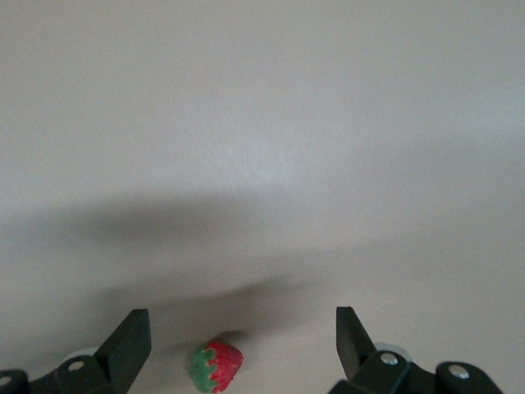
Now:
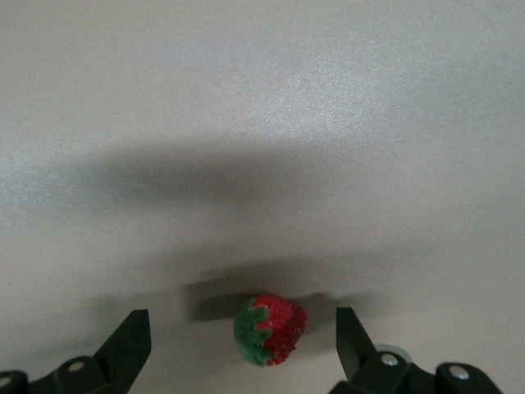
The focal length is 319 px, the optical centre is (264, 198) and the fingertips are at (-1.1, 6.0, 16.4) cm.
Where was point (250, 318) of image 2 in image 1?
[203, 357]
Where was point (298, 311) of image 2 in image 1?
[236, 353]
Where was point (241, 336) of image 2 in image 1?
[195, 371]
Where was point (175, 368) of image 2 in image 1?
out of view
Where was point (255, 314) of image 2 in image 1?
[206, 355]
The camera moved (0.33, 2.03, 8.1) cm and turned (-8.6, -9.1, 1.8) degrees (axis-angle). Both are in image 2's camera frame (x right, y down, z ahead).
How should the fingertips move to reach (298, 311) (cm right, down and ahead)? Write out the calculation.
In image 1: (236, 353)
Lens distortion: small, but there's too little parallax to triangulate reliably
Estimated depth ≈ 15.3 cm
Right of the camera = (x − centre x) × depth ÷ focal length = (298 − 264) × 15.3 ÷ 319 = 1.6 cm
Down from the camera = (y − centre y) × depth ÷ focal length = (311 − 198) × 15.3 ÷ 319 = 5.4 cm
From the fingertips = (right, down, depth) − fingertips = (1.6, 5.4, 15.3) − (-1.1, 6.0, 16.4) = (2.7, -0.6, -1.1) cm
Between the fingers? maybe
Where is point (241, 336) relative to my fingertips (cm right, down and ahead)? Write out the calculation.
In image 1: (195, 371)
Lens distortion: small, but there's too little parallax to triangulate reliably
Estimated depth ≈ 14.5 cm
Right of the camera = (x − centre x) × depth ÷ focal length = (241 − 264) × 14.5 ÷ 319 = -1.0 cm
Down from the camera = (y − centre y) × depth ÷ focal length = (336 − 198) × 14.5 ÷ 319 = 6.3 cm
From the fingertips = (right, down, depth) − fingertips = (-1.0, 6.3, 14.5) − (-1.1, 6.0, 16.4) = (0.1, 0.3, -1.9) cm
Between the fingers? yes
